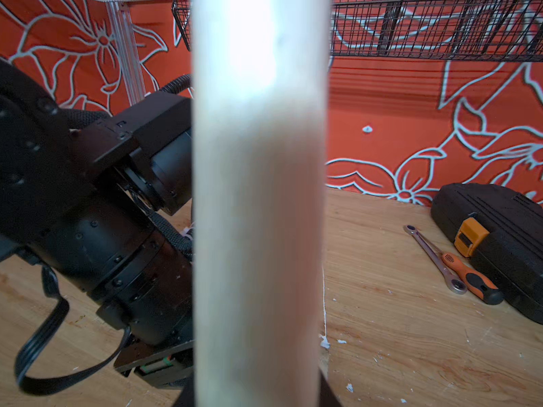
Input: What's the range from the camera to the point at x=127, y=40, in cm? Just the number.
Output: 56.2
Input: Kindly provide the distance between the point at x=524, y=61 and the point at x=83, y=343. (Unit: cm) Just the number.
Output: 75.3
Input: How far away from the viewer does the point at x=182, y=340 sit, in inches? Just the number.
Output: 5.8
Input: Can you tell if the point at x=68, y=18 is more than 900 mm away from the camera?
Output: no
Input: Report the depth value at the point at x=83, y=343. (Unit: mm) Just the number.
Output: 252
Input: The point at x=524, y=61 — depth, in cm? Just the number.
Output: 40.5
